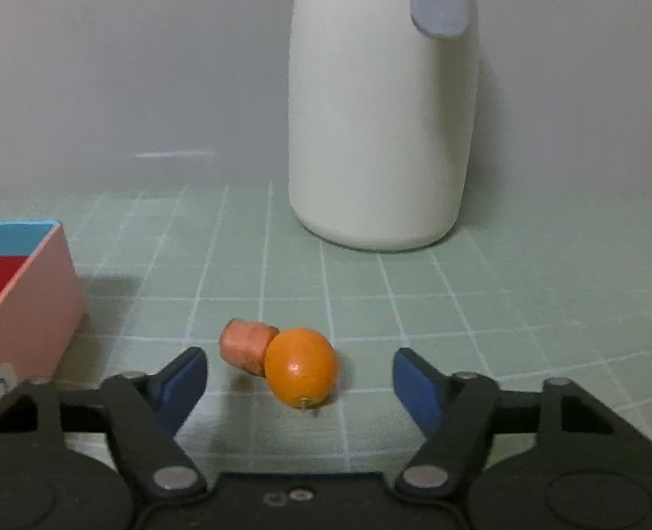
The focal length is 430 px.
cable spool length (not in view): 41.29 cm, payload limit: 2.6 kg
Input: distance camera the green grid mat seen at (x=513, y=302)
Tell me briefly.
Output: 240 millimeters from the camera.
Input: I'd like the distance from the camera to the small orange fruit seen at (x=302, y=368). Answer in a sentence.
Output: I'd say 162 millimeters.
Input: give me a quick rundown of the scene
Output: A small orange fruit and a stubby orange-brown piece sit touching each other on a green mat with a light grid. A tall off-white container stands behind them against a grey wall, and part of a pink box with a blue and red interior shows at the left edge. Dark gripper fingers with blue pads are in the foreground.
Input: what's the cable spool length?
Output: 41.29 cm
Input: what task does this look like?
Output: It looks like the gripper is lining up to pick up one of the small items on the mat.
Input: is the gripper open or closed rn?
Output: Open
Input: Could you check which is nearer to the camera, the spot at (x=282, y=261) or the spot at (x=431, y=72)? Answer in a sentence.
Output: Pretty sure it's the spot at (x=431, y=72).
